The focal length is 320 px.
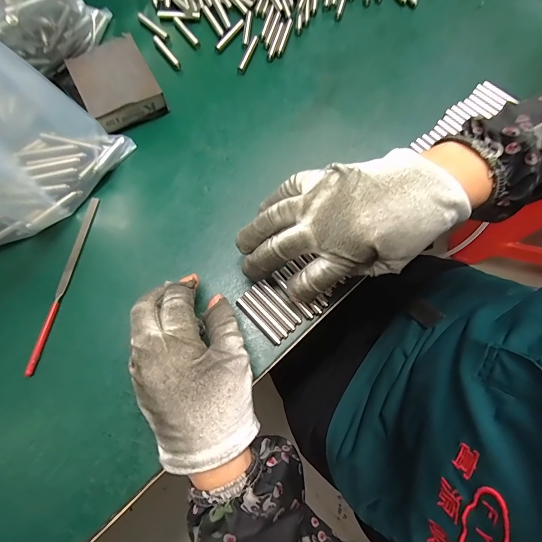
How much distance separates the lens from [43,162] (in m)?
0.27

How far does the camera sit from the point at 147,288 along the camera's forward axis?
26.7cm

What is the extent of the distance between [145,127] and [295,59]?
17.7 centimetres

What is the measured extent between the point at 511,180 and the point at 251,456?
24.4cm

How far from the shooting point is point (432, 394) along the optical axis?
0.26 m

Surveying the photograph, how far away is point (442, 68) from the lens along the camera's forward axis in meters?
0.34

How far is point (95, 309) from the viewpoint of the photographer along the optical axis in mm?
265

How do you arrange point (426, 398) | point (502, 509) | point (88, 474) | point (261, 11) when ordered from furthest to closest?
point (261, 11) > point (426, 398) > point (88, 474) > point (502, 509)

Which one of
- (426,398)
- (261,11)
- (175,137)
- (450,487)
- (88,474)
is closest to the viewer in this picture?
(450,487)

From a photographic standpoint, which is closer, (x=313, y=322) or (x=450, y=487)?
(x=450, y=487)

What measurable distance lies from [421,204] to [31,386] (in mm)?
315

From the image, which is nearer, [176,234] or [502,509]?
[502,509]

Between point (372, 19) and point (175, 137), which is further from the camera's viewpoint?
point (372, 19)

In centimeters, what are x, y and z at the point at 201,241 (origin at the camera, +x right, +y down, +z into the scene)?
(-6.1, -2.6, 28.1)

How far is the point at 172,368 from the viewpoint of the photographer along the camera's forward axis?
0.19 meters

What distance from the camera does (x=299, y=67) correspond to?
0.34 meters

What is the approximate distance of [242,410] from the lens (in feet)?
0.67

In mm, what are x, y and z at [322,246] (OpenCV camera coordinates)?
(34, -16, 209)

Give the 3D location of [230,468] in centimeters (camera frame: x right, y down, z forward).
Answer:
(-2.4, 12.0, 19.4)

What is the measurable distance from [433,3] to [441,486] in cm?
48.6

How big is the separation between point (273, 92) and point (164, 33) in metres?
0.15

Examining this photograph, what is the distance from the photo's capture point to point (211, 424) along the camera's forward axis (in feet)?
0.63

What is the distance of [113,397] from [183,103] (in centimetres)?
28.6
